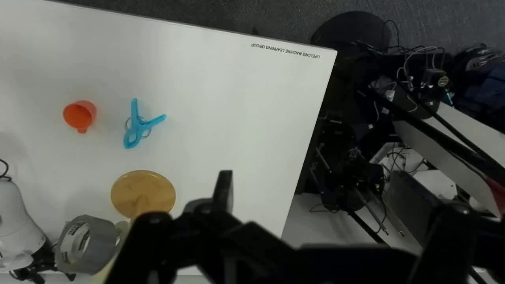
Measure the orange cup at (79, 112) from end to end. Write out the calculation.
Actual size ≈ 6.4 cm
Opposite edges: (70, 126), (88, 101)
Size in pixels = √((88 - 70)² + (126 - 101)²) = 31 px
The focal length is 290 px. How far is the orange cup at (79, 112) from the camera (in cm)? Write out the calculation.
Depth = focal length × actual size / size in pixels = 290 × 6.4 / 31 = 59.9 cm
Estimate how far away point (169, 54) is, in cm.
60.7
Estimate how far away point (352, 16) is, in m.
1.305
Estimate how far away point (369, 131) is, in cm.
152.8
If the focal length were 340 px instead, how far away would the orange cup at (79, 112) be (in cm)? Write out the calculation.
Depth = focal length × actual size / size in pixels = 340 × 6.4 / 31 = 70.2 cm
